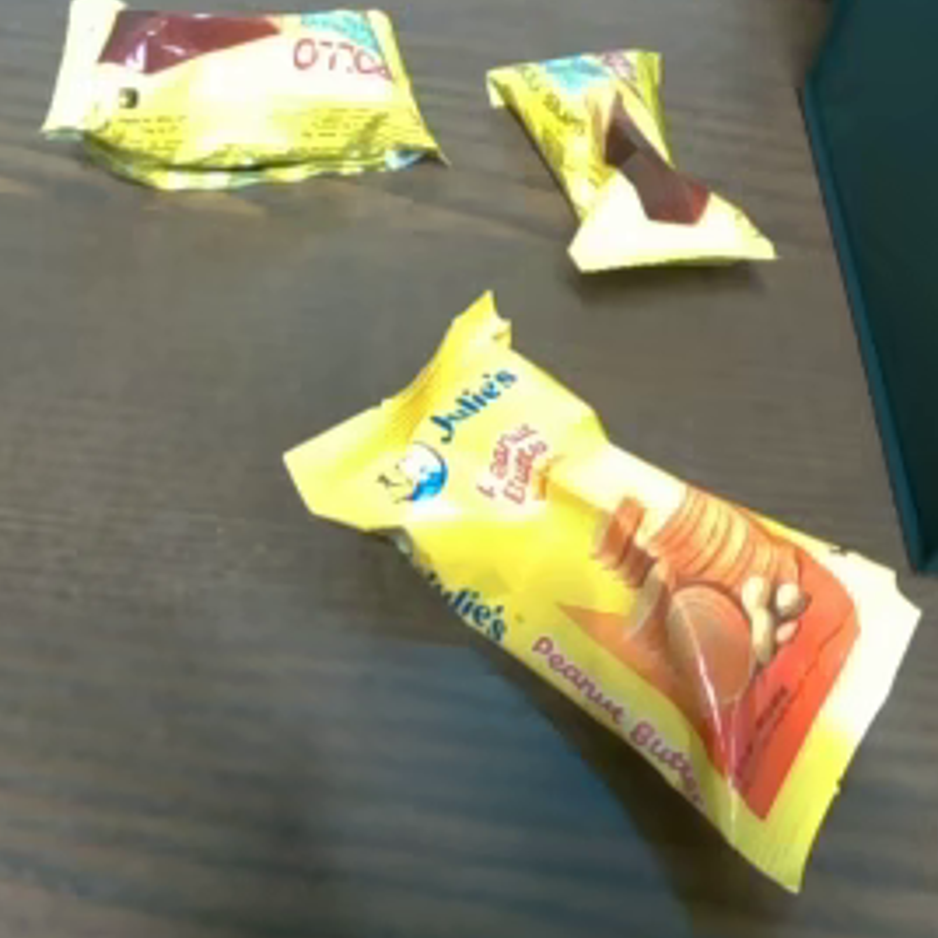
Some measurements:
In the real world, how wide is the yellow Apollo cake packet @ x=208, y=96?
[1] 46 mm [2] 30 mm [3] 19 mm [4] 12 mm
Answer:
[1] 46 mm
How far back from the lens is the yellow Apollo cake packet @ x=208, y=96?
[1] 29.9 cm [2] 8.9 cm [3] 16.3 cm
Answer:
[1] 29.9 cm
